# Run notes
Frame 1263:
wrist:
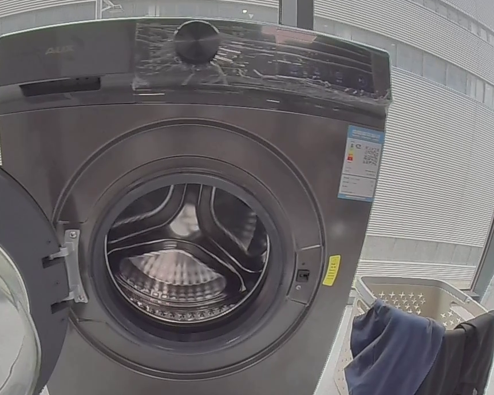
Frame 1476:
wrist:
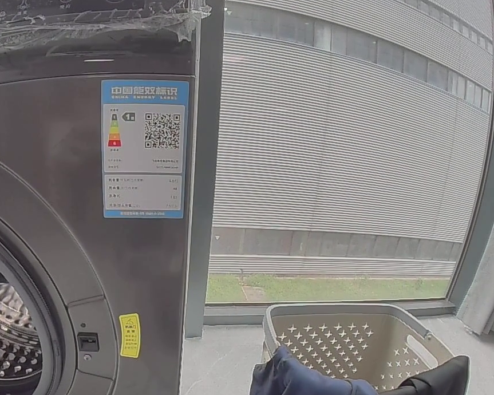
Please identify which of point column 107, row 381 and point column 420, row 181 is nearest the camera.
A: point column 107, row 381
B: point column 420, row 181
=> A
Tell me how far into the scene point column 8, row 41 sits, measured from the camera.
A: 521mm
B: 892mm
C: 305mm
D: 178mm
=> D
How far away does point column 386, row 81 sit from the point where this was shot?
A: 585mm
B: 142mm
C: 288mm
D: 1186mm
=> D
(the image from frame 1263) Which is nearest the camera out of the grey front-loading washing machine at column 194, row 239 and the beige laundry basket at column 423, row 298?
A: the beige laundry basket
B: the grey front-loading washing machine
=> B
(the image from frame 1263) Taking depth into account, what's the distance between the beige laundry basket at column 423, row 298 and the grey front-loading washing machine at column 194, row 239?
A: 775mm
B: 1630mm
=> A
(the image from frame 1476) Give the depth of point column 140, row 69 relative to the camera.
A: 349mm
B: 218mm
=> B
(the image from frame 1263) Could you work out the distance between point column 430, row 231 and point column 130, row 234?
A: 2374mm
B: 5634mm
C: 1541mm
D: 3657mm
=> C
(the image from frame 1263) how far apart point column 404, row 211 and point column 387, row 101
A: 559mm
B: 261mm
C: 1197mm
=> C
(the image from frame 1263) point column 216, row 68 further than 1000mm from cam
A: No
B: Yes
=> A
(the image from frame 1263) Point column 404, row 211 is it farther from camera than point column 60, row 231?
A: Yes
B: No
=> A
